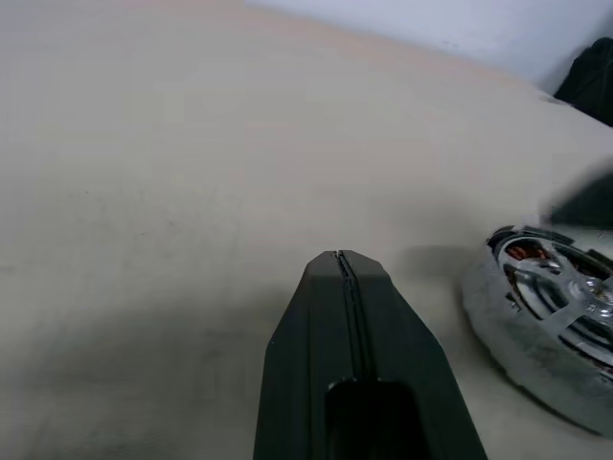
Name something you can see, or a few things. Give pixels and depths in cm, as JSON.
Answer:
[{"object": "motor housing", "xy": [521, 332], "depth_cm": 13.7}, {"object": "spoked rotor", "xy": [566, 288], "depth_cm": 14.0}]

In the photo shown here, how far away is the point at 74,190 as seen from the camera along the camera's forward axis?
16.1 cm

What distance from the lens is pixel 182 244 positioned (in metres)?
0.15

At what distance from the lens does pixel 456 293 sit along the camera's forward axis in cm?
17.5

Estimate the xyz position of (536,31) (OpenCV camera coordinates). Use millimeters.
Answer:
(503, -442, 815)

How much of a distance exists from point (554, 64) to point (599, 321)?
96.0cm

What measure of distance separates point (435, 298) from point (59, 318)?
5.69 inches

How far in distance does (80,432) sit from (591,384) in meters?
0.16

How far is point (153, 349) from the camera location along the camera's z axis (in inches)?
4.54

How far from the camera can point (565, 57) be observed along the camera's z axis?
0.86 meters

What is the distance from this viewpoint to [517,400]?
0.14m

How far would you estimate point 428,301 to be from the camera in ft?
0.55

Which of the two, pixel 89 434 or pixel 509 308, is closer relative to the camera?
pixel 89 434

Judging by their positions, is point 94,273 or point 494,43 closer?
point 94,273

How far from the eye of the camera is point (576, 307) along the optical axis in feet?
0.44

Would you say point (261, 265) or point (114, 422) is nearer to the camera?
point (114, 422)

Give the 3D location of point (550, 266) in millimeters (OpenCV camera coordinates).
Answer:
(97, 14, 149)

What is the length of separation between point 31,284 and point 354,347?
0.381 feet
